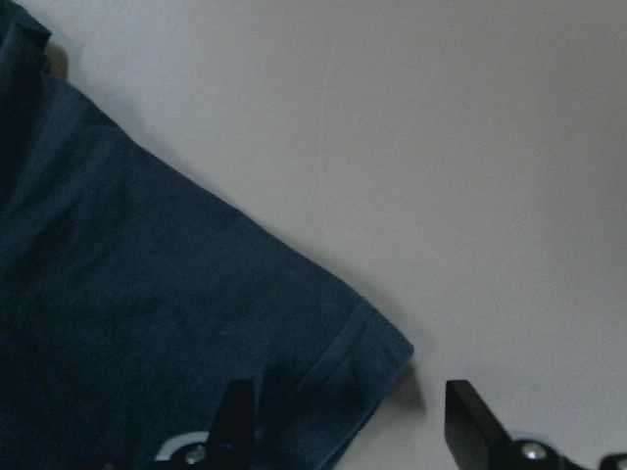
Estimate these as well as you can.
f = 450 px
The distance from the camera to point (598, 56) comes out to 17.3 cm.
In camera coordinates, point (294, 77) has a depth of 18.1 cm.
Point (589, 278) has a depth from the camera of 15.9 cm.
Looking through the camera, point (120, 299) is about 17.0 cm away.
